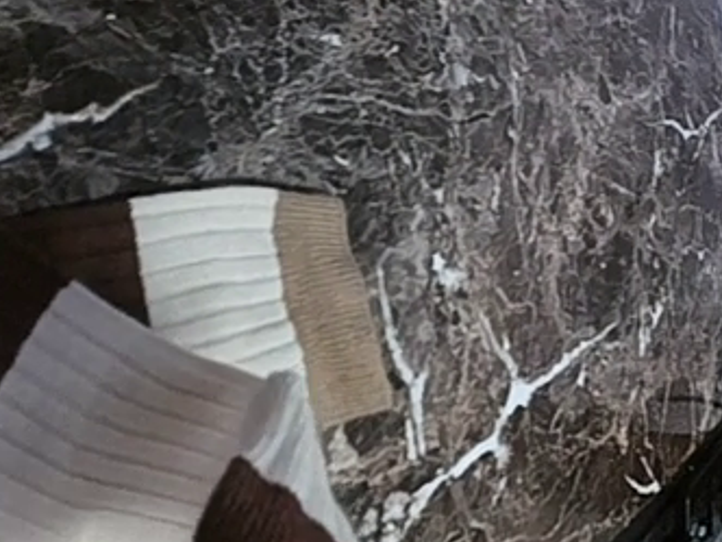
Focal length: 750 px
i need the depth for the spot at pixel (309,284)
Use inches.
Around 8.8 inches.

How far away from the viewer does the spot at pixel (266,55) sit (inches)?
Around 8.5 inches.

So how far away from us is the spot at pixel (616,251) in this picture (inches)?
Around 15.0 inches.

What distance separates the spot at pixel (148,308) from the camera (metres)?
Around 0.181 metres.

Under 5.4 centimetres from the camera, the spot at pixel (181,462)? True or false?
False.

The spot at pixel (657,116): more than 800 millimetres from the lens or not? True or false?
False.

